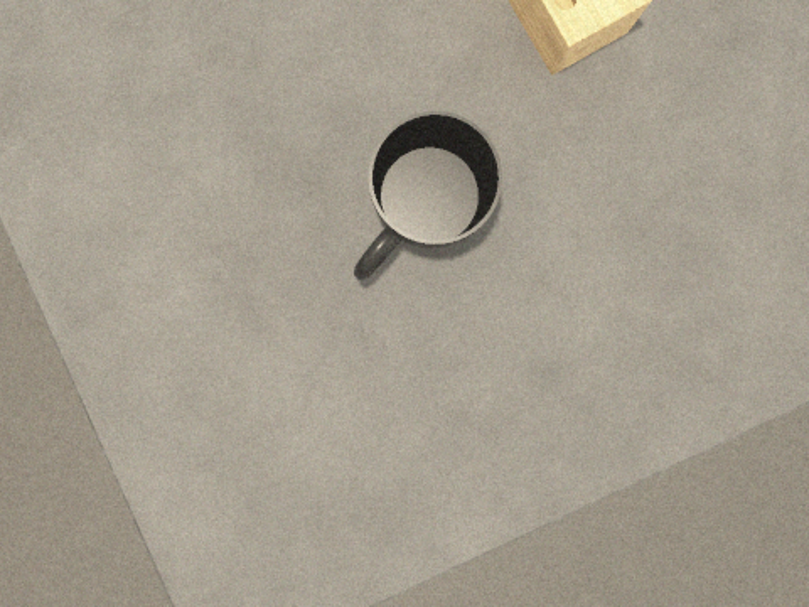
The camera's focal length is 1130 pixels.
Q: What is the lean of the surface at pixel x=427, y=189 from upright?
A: 90°
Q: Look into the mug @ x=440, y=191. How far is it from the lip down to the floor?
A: 3.0 in
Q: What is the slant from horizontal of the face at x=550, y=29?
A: 89°
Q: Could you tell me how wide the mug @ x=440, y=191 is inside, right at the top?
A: 2.9 in
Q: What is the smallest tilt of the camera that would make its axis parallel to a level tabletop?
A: 87°
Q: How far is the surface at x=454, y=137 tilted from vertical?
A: 4°
